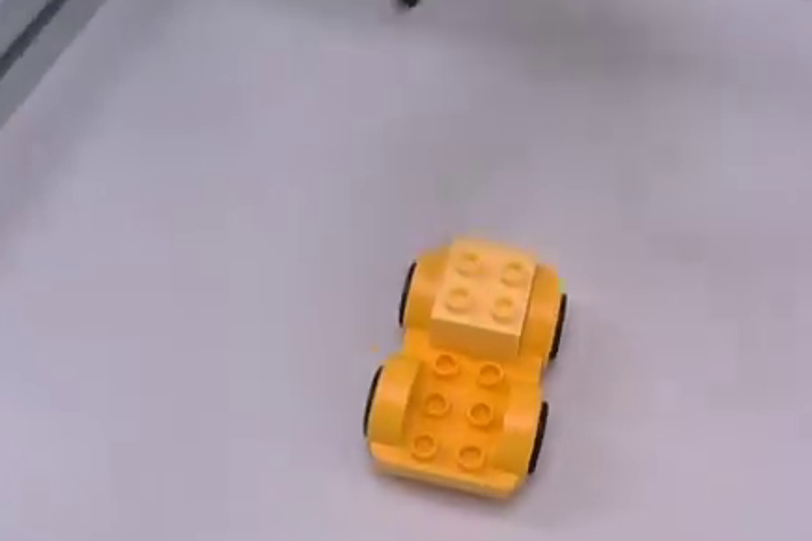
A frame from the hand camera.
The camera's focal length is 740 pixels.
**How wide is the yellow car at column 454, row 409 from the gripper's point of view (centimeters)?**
5.1 cm

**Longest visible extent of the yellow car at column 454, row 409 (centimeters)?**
8.9 cm

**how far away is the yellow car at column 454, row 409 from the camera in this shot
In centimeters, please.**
25.4 cm

